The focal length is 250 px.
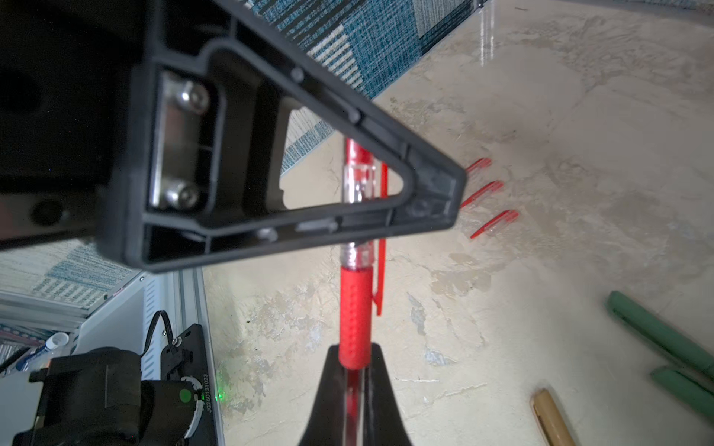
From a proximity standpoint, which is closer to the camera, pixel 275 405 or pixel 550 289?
pixel 550 289

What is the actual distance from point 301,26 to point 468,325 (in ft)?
1.51

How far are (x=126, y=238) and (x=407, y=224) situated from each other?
7.0cm

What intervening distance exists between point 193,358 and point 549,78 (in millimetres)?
593

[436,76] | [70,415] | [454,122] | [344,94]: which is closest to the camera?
[344,94]

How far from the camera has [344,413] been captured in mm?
72

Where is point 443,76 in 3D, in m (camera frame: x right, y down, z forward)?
(0.147, -0.219, 0.412)

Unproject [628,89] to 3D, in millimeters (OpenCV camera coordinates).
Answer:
(309, -137, 282)

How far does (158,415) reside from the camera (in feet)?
0.87

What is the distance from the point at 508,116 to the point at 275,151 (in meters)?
0.35

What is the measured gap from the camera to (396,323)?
267mm

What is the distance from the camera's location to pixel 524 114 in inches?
12.57

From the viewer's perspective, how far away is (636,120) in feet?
0.86

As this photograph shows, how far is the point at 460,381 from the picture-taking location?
22.3 cm

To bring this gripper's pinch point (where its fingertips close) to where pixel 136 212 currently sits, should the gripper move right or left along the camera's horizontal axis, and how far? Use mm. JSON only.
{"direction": "left", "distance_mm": 51}

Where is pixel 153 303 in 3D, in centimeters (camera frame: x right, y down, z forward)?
(-35.2, 13.8, 44.3)

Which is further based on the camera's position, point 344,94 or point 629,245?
point 629,245

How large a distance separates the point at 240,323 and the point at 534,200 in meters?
0.39

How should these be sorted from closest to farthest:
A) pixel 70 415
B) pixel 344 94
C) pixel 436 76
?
pixel 344 94 → pixel 70 415 → pixel 436 76

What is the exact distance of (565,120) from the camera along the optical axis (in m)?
0.29

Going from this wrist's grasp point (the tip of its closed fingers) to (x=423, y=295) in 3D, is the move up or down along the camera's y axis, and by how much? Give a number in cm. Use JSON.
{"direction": "down", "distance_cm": 2.5}

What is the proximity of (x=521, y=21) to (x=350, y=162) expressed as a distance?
0.51m

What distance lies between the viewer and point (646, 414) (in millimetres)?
174

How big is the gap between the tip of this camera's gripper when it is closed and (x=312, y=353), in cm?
22.1

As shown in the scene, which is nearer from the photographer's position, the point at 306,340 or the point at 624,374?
the point at 624,374

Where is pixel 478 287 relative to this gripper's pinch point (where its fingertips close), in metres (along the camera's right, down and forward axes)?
(0.126, 0.013, 0.157)

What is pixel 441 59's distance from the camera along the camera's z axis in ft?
1.43
